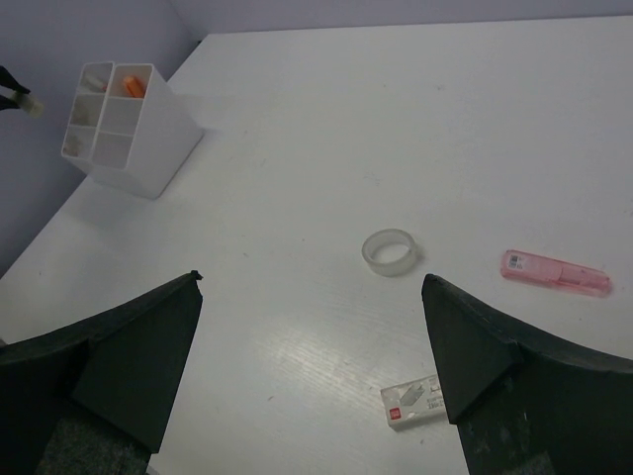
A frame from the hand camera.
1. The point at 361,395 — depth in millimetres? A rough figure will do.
About 347 mm
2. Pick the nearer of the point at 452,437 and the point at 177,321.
The point at 177,321
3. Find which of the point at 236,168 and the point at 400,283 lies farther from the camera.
The point at 236,168
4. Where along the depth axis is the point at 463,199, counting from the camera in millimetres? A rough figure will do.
About 419 mm
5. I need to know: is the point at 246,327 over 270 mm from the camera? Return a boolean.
True
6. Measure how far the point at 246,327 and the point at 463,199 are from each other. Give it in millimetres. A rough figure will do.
About 274 mm
